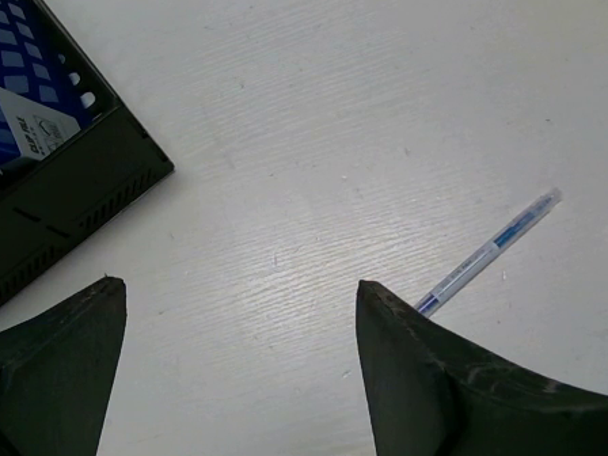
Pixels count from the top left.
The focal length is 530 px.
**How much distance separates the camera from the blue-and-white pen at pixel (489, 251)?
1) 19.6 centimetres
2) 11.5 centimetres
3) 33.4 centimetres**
3)

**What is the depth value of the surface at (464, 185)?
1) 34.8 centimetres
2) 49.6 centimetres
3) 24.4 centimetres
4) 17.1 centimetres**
1)

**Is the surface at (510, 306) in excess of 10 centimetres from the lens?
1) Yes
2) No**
1)

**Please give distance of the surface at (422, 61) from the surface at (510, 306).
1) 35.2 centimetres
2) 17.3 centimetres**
2)

